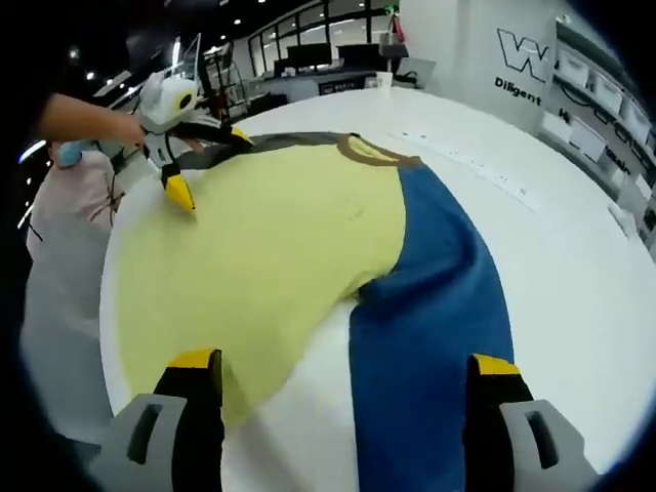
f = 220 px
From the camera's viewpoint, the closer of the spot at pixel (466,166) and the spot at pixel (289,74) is the spot at pixel (466,166).
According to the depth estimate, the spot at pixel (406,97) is 23 inches from the camera.
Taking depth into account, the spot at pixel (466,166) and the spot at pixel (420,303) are 10 inches apart.
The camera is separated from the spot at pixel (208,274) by 7 inches.
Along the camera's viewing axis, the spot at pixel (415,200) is 8 inches out.
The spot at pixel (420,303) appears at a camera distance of 6 inches.
